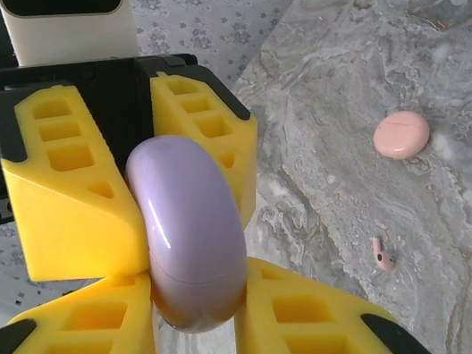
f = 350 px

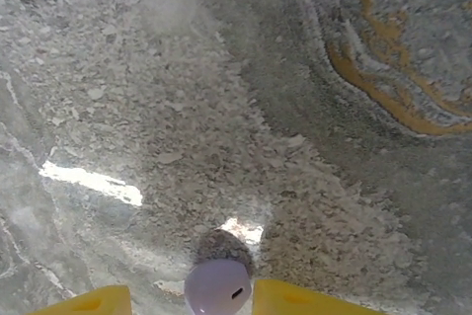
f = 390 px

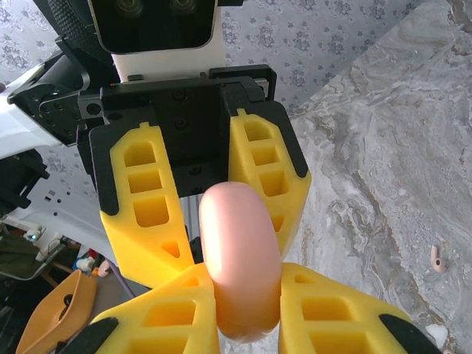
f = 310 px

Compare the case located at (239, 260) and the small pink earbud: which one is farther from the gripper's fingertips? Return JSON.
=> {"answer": "small pink earbud"}
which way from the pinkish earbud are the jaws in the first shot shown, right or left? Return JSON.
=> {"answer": "left"}
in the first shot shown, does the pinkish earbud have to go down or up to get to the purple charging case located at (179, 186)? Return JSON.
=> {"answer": "up"}
